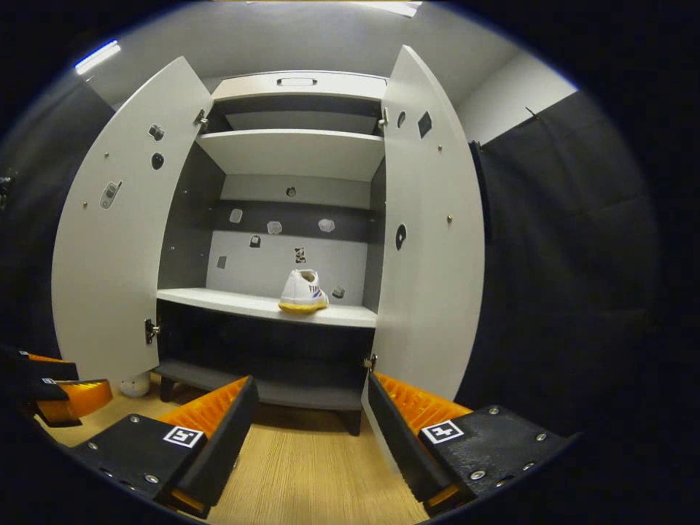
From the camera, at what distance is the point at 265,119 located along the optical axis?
592 millimetres

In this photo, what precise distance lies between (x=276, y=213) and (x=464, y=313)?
0.658 metres

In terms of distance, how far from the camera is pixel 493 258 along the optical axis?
0.962m

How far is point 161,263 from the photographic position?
396 millimetres

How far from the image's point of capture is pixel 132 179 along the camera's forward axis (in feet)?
0.813

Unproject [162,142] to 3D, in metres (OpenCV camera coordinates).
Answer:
(-0.366, -0.293, 0.301)

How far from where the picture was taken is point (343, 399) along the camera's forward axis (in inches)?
15.98

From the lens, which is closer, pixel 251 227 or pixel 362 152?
pixel 362 152

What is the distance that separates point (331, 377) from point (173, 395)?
0.436 metres

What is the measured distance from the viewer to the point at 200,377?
363 millimetres

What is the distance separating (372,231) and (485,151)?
105.8cm

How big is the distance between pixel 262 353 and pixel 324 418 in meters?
0.277

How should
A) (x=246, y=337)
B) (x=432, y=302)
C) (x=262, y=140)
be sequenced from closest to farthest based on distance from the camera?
(x=432, y=302) < (x=262, y=140) < (x=246, y=337)

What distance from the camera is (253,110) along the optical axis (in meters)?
0.536

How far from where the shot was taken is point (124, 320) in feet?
0.851

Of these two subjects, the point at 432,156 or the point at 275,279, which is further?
the point at 275,279

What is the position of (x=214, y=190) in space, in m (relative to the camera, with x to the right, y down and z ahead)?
(-0.417, -0.264, 0.612)

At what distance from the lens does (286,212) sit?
27.77 inches

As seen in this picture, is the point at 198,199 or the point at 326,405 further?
the point at 198,199

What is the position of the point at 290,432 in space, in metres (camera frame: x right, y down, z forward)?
(-0.113, 0.440, 0.387)

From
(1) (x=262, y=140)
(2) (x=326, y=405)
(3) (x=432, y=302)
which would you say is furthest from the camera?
(1) (x=262, y=140)

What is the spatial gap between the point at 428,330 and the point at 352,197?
1.979 ft

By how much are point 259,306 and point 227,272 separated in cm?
32.4
